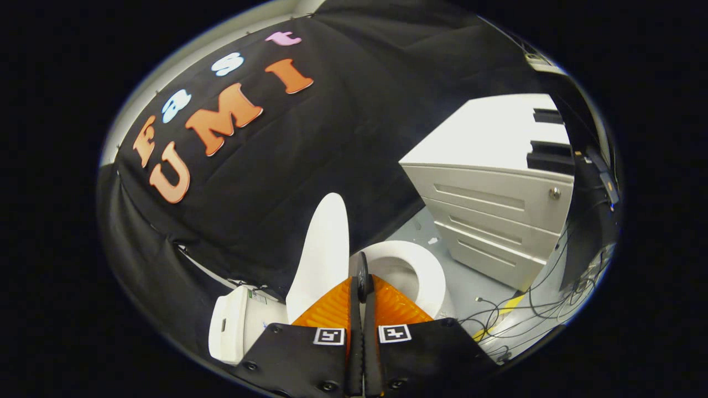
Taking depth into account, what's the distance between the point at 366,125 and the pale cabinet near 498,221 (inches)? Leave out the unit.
38.0
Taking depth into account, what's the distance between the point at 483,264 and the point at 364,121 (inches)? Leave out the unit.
42.3
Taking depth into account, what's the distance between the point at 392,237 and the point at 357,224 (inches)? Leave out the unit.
12.5
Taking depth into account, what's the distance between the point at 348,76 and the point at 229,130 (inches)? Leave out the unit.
31.4
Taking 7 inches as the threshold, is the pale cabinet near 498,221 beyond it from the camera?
yes
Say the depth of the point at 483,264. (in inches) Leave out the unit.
21.5
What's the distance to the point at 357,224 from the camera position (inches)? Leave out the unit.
50.1
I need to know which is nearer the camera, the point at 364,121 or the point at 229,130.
point at 229,130
